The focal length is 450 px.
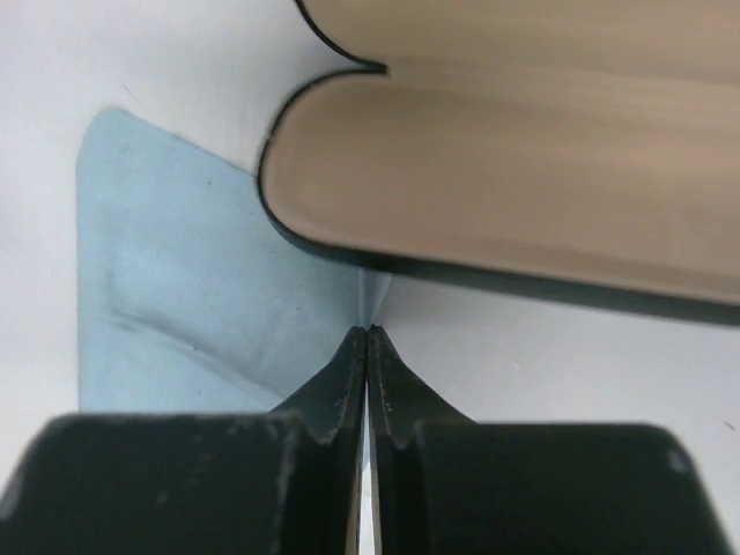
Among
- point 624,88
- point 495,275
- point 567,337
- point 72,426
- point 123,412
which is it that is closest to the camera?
point 72,426

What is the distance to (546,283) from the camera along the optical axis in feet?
0.324

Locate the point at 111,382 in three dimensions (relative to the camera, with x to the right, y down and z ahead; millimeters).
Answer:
(-104, 39, 179)

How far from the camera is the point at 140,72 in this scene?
0.476ft

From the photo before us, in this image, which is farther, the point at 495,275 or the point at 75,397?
the point at 75,397

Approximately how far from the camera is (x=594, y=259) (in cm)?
11.8

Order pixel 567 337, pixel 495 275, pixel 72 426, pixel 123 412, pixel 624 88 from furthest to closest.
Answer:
pixel 123 412 → pixel 567 337 → pixel 624 88 → pixel 495 275 → pixel 72 426

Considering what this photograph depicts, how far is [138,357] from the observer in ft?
0.571

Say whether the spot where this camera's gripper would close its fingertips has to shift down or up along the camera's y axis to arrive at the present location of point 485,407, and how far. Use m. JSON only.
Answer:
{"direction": "down", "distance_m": 0.026}

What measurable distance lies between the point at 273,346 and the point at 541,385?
0.095 meters

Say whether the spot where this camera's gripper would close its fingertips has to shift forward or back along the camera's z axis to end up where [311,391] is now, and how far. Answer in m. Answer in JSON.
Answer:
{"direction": "back", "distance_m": 0.059}

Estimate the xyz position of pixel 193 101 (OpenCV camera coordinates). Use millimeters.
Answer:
(-57, -59, 145)

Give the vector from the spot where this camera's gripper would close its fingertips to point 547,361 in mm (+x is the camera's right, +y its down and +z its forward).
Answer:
(61, 8, 2)

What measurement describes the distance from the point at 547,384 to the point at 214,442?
0.142 meters

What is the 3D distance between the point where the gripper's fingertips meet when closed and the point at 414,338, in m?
0.017

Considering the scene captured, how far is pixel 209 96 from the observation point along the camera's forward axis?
0.144m

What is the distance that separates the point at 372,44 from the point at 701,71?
3.59 inches

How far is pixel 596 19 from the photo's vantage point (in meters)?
0.123

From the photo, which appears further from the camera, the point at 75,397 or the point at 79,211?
the point at 75,397

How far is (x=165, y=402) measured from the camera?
0.178 m

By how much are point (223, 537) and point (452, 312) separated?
0.128 meters

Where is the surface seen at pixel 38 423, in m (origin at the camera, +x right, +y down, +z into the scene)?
(-0.142, 0.060, 0.190)

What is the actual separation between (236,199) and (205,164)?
1.5cm

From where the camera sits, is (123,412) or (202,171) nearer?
(202,171)

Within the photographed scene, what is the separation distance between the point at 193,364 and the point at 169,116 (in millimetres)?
89

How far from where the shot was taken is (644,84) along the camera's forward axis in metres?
0.126

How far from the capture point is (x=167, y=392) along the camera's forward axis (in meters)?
0.176
